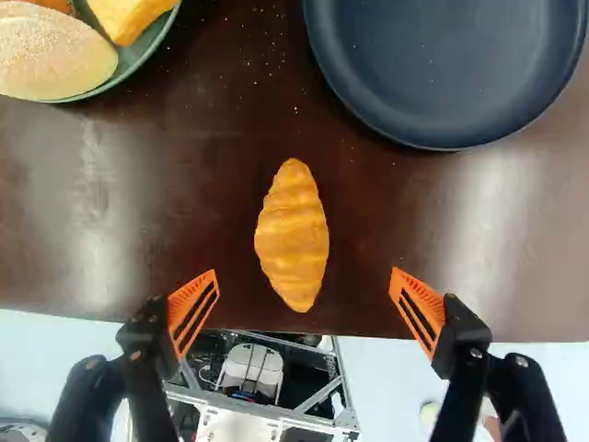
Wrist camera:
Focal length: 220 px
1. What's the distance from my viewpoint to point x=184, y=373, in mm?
549 mm
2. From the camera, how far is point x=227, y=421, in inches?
19.7 in
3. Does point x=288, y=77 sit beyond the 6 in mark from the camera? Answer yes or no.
yes
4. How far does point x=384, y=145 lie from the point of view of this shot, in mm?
214 mm
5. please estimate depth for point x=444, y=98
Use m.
0.201 m
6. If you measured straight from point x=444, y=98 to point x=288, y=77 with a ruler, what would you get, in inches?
5.7 in
